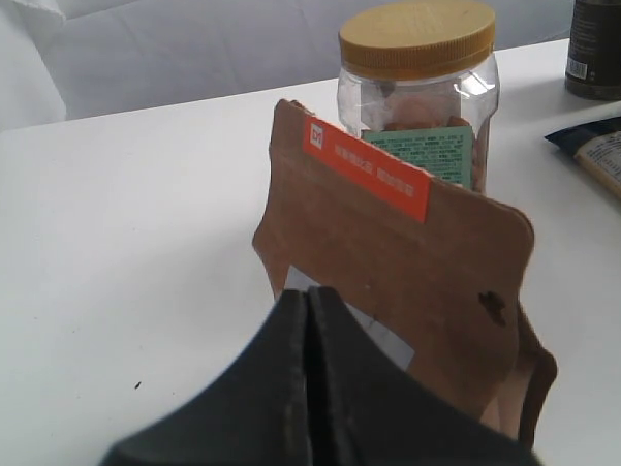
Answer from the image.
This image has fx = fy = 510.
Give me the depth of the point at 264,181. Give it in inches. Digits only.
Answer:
19.1
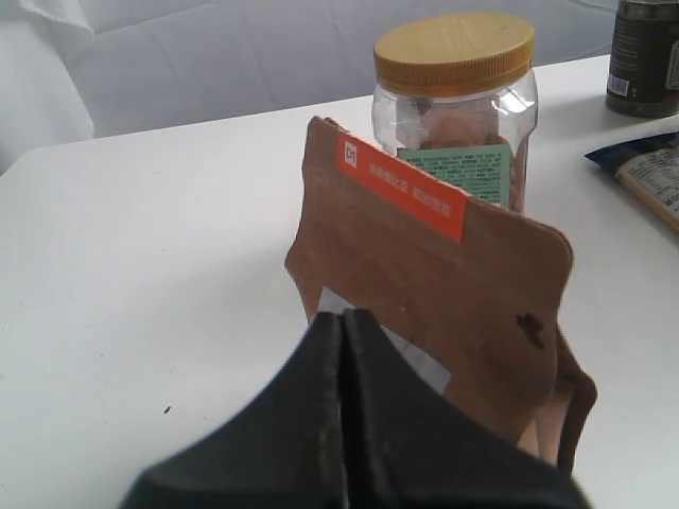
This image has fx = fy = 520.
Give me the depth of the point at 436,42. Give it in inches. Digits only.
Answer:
10.0
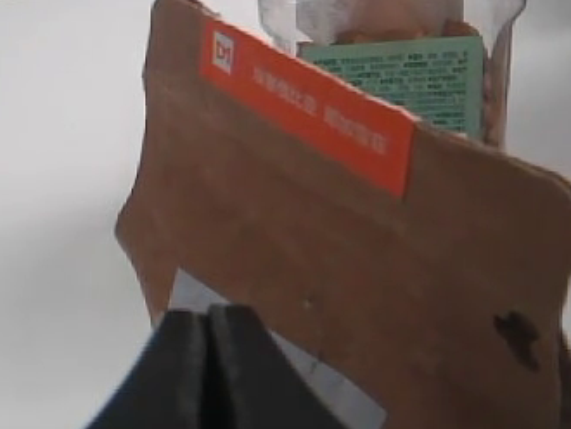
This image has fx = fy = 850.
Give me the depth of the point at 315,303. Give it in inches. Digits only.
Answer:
7.8
